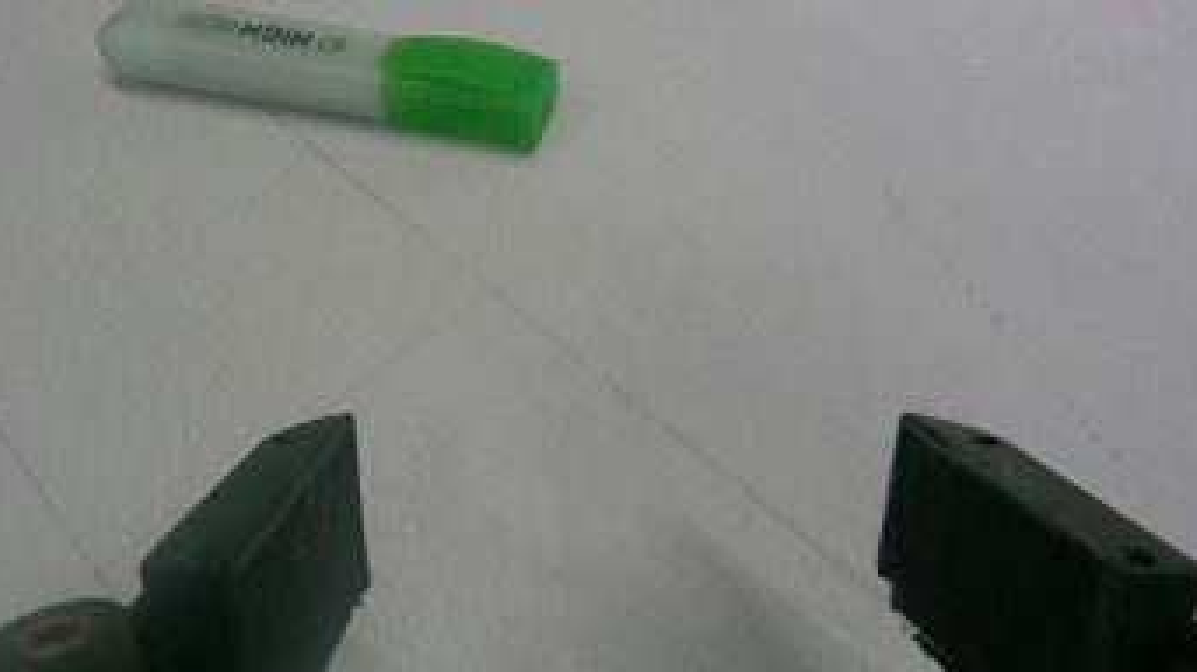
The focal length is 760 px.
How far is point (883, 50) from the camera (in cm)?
21.5
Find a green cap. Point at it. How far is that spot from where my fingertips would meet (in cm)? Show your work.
Where the fingertips would meet: pixel (615, 463), depth ≈ 11.2 cm
Green cap: pixel (470, 89), depth ≈ 18.2 cm
Ahead = object depth - fingertip depth = 18.2 - 11.2 = 7.0 cm
Right of the fingertips ≈ -2.9 cm
Down from the fingertips ≈ -8.6 cm
Straight-line distance = √(ahead² + right² + down²) = √(7.0² + (-2.9)² + (-8.6)²) = 11.5 cm
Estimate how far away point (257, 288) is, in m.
0.167
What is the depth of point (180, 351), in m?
0.158
